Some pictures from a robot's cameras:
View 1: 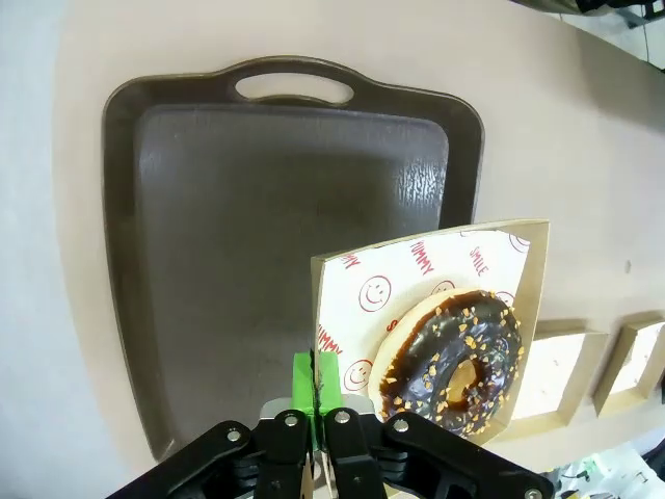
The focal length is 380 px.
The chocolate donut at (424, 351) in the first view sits 16 centimetres from the camera.
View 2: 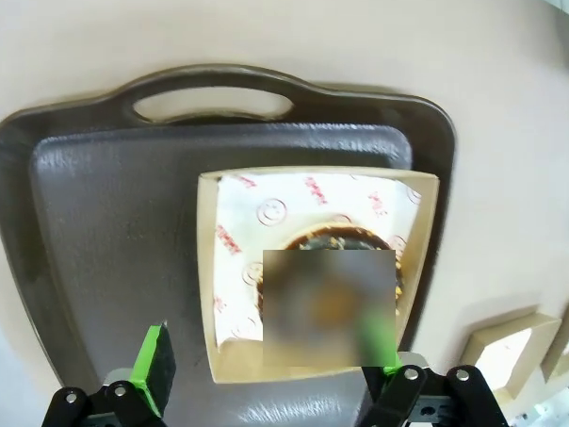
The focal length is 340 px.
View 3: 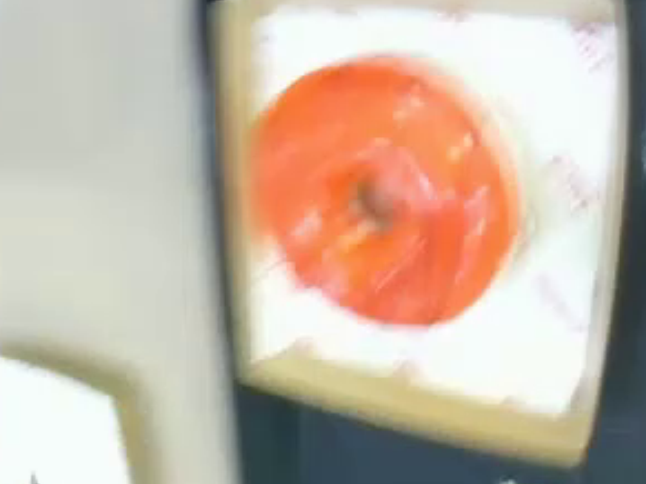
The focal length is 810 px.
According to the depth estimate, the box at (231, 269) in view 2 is 21 centimetres from the camera.
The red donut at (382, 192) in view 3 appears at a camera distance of 25 centimetres.
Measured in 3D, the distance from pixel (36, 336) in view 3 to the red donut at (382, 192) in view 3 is 26 centimetres.
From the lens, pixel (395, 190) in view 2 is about 21 centimetres away.
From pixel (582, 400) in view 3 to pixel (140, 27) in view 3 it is 22 centimetres.
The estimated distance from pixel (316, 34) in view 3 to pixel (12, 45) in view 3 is 19 centimetres.
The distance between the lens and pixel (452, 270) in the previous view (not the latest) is 26 centimetres.
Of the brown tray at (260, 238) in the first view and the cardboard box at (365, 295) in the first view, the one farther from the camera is the brown tray.
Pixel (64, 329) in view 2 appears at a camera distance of 22 centimetres.
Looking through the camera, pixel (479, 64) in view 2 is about 20 centimetres away.
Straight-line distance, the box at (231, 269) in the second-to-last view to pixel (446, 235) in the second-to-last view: 17 centimetres.
